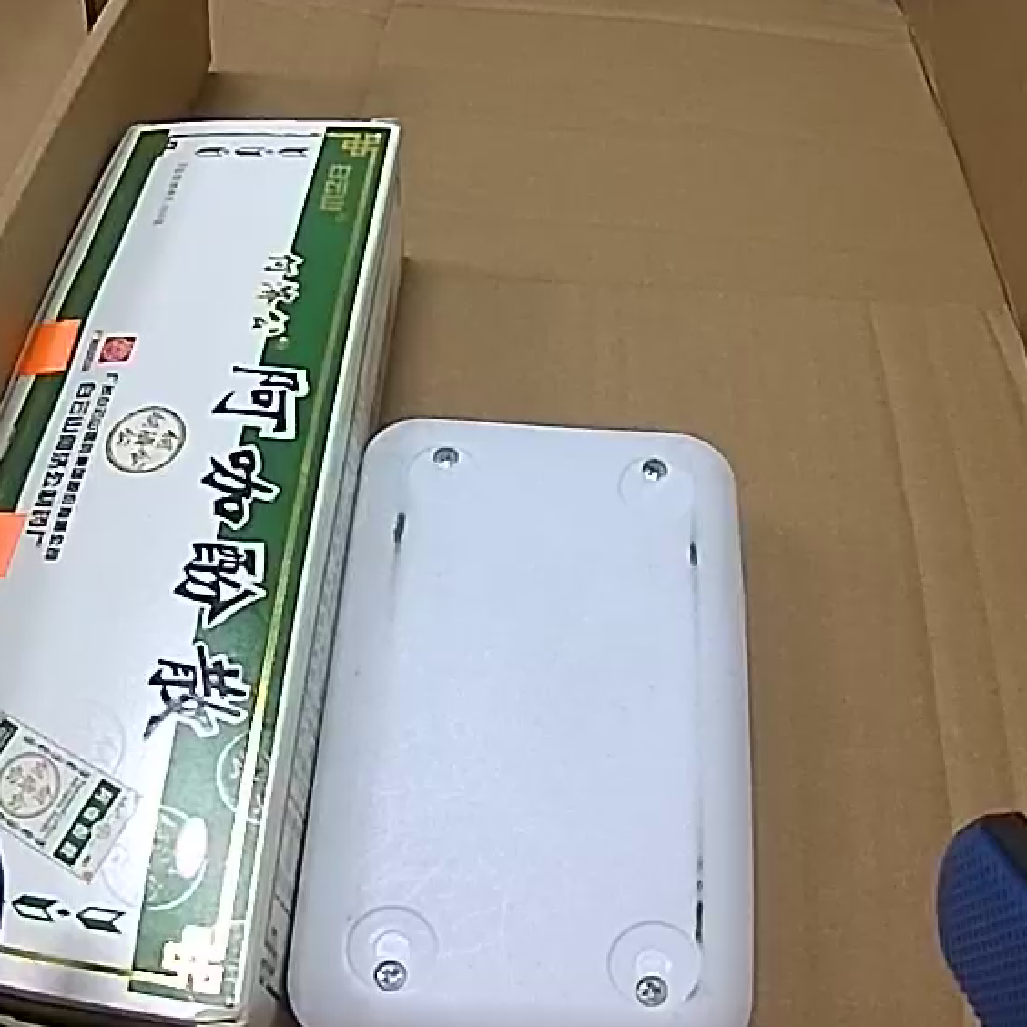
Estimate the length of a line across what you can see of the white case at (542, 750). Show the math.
Physical size: about 6.3 cm
Endpoints: (319, 737), (746, 762)
Size in the image = sqrt((746 - 319)^2 + (762 - 737)^2) = 428 px
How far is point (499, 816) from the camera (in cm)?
15.2
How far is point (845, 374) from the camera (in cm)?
22.7
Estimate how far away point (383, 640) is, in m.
0.168
